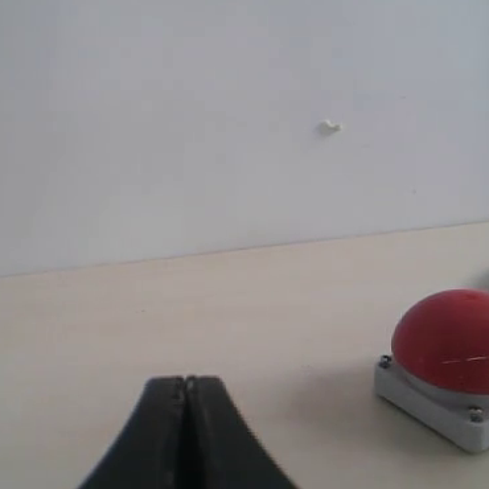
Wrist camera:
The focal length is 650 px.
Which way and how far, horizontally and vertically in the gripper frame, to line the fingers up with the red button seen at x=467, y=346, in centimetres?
Right by 17.2cm, down by 12.3cm.
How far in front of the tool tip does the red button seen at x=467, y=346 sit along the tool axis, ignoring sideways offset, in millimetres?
253mm.
